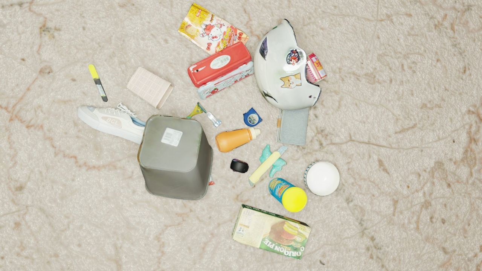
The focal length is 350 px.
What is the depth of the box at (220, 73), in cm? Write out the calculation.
Edges: (193, 84), (250, 55)
Actual span parallel to the image plane: about 20.4 cm
Span in pixels = sqrt((250 - 193)^2 + (84 - 55)^2) = 64 px
Depth = focal length * actual span / span in pixels = 350 * 20.4 / 64 = 111.6 cm
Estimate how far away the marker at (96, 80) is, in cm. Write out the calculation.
Edges: (90, 64), (106, 102)
Actual span parallel to the image plane: about 12.9 cm
Span in pixels = sqrt((106 - 90)^2 + (102 - 64)^2) = 41 px
Depth = focal length * actual span / span in pixels = 350 * 12.9 / 41 = 110.1 cm
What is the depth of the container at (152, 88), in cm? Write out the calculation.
Edges: (132, 75), (167, 98)
Actual span parallel to the image plane: about 13.0 cm
Span in pixels = sqrt((167 - 132)^2 + (98 - 75)^2) = 42 px
Depth = focal length * actual span / span in pixels = 350 * 13.0 / 42 = 108.3 cm
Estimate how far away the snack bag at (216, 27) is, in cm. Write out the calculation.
Edges: (189, 8), (246, 43)
Actual span parallel to the image plane: about 21.2 cm
Span in pixels = sqrt((246 - 189)^2 + (43 - 8)^2) = 67 px
Depth = focal length * actual span / span in pixels = 350 * 21.2 / 67 = 110.7 cm
